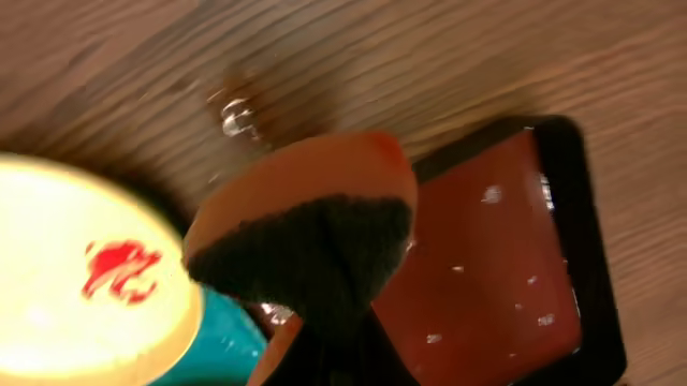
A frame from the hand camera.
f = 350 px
Between the back plate at x=74, y=280 and point x=558, y=232, what's the distance, in inches? Return JSON.
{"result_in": 14.0}
Could you estimate how far the back plate at x=74, y=280 is from the camera, in inches? Return JSON.
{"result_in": 8.8}
What's the distance to point x=410, y=257 from the camera position, in inches? Return JSON.
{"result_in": 10.6}
Let me check the distance from point x=410, y=257 to point x=290, y=105. (in inches) Return JSON.
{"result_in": 5.7}
Compare point x=396, y=318 with point x=134, y=133: which one is closer to the camera? Return JSON.
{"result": "point x=134, y=133"}
Distance from point x=50, y=193 to point x=396, y=318, in inches? Return JSON.
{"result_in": 10.0}
I want the one farther from the camera, point x=131, y=58 or point x=558, y=232. Return JSON.
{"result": "point x=558, y=232"}
Give me the depth of point x=290, y=105. (in inches) Return JSON.
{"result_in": 8.6}
